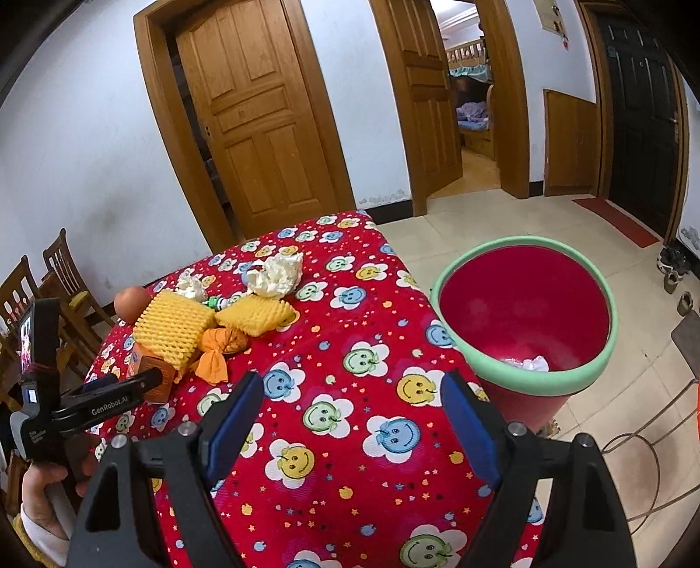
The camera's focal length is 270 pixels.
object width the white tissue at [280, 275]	0.063 m
